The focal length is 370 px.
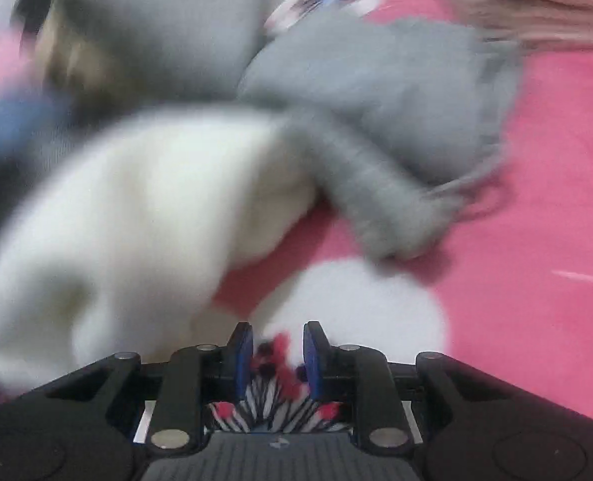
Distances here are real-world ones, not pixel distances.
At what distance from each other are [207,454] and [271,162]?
13.3cm

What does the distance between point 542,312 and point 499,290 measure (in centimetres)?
2.4

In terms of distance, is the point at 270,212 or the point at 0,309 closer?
the point at 0,309

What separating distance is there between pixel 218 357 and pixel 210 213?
67mm

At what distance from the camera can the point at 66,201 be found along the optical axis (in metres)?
0.123

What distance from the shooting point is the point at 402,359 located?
0.154m

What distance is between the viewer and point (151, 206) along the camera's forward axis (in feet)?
0.453

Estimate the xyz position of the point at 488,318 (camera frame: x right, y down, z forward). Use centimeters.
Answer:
(8.7, 3.5, 14.9)

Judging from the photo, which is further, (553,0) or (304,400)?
(553,0)

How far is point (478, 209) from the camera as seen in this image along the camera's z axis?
0.606ft

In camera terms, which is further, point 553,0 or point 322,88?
point 553,0

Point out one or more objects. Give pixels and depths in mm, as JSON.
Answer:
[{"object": "pink floral bedspread", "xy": [583, 199], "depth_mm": 159}]

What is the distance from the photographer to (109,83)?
18.2 cm

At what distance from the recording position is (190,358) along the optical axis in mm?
86

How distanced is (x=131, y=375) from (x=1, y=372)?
13.9cm

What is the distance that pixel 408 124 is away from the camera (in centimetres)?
17.2

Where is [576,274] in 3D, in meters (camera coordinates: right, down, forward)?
(0.134, 0.017, 0.140)

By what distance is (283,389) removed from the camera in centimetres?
16.3
